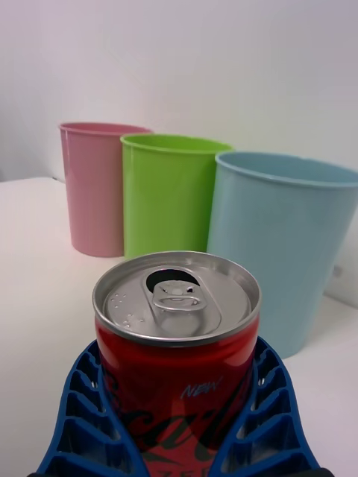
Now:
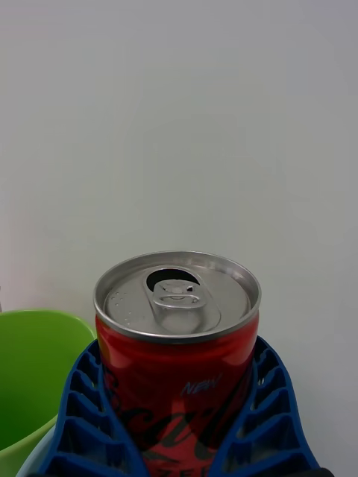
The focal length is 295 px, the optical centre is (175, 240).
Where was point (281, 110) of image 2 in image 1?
out of view
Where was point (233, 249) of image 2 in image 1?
[318, 102]
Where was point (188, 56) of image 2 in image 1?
out of view
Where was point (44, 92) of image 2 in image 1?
out of view
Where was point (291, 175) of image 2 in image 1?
out of view
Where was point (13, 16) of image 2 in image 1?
out of view
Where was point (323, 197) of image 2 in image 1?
out of view
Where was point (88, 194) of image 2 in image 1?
[216, 70]
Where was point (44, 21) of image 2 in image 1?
out of view
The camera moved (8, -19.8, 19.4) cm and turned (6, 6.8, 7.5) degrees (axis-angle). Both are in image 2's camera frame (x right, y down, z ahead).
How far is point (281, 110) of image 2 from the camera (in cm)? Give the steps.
In image 1: out of view, so can't triangulate
Depth by eye ~ 25.8 cm
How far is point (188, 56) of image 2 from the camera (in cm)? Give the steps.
In image 1: out of view, so can't triangulate
Depth by eye ~ 27.7 cm
